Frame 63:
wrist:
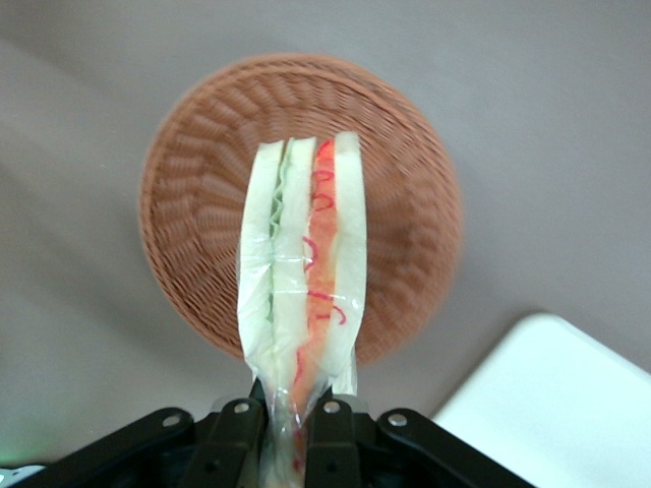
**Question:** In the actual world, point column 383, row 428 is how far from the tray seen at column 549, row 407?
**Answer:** They're about 16.3 inches apart.

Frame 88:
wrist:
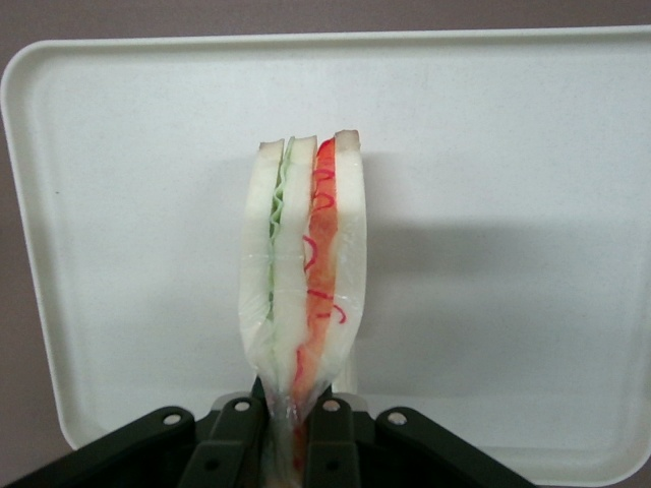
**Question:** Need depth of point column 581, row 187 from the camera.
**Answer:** Estimated at 8.7 inches.

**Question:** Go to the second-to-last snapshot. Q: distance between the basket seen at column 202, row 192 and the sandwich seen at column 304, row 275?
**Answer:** They're about 11.2 inches apart.

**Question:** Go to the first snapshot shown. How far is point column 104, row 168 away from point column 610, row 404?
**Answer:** approx 23.4 inches

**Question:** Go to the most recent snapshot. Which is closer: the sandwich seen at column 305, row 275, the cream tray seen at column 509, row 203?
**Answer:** Going with the sandwich.

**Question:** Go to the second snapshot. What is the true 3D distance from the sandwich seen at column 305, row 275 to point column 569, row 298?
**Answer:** 7.2 inches

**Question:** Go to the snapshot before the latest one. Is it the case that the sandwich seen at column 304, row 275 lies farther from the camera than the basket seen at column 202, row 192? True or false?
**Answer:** False.

